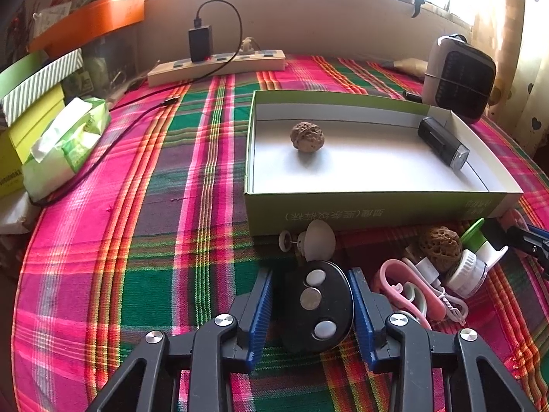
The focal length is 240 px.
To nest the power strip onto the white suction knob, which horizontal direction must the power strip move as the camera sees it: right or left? Right.
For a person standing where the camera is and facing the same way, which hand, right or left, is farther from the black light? Left.
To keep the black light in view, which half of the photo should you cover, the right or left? Left.
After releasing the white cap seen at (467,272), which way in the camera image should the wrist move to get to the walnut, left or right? Left.
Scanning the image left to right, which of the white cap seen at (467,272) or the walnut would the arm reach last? The white cap.
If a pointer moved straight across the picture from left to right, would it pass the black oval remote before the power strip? No.
